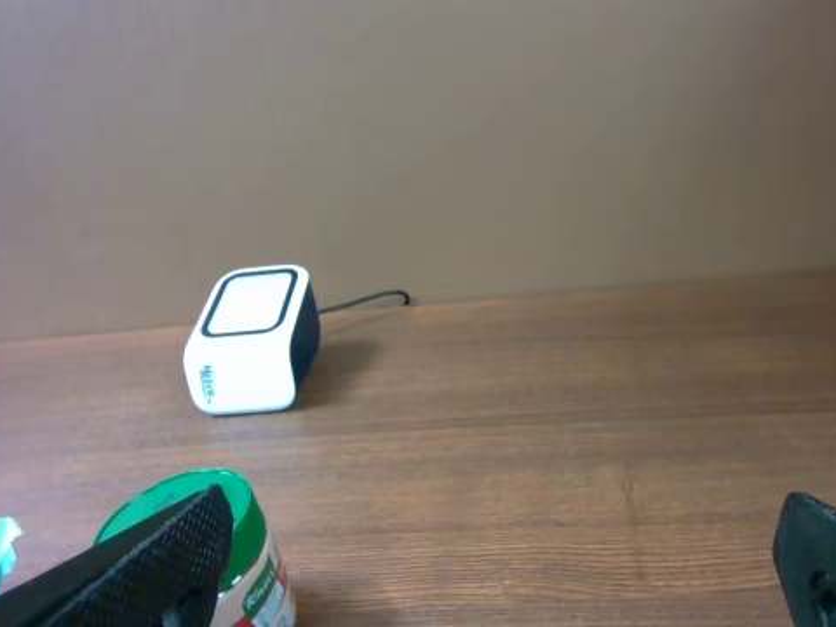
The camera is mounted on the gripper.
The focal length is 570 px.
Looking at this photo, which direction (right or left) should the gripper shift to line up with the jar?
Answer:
left
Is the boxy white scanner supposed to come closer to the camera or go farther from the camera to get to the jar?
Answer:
closer
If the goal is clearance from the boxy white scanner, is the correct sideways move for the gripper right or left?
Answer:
right
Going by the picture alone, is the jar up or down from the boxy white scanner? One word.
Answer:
down
